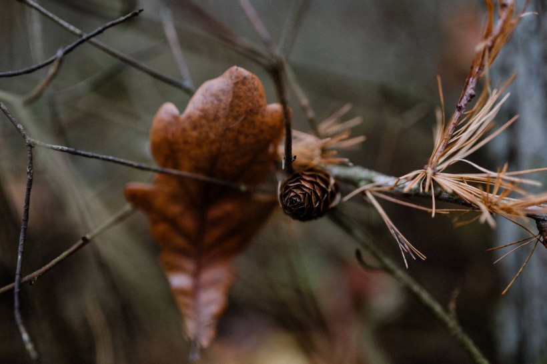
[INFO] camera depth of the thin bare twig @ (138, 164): 169 millimetres
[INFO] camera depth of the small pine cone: 160 millimetres
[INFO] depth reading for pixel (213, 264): 211 millimetres
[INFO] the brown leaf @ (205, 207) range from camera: 202 millimetres
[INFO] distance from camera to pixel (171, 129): 178 millimetres
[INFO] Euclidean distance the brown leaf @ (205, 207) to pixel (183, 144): 35 millimetres
